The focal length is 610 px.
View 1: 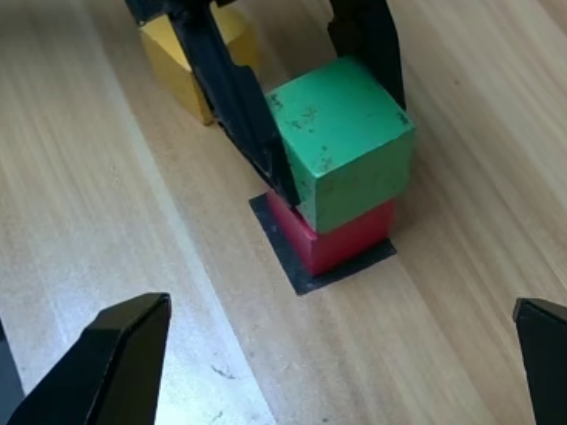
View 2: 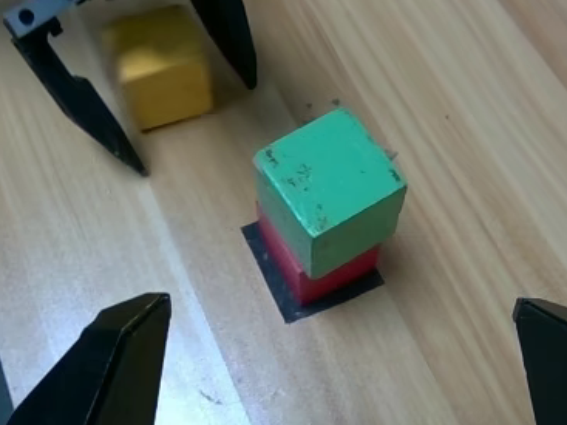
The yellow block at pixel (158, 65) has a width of 43 millimeters.
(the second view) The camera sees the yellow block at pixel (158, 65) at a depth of 279 millimeters.
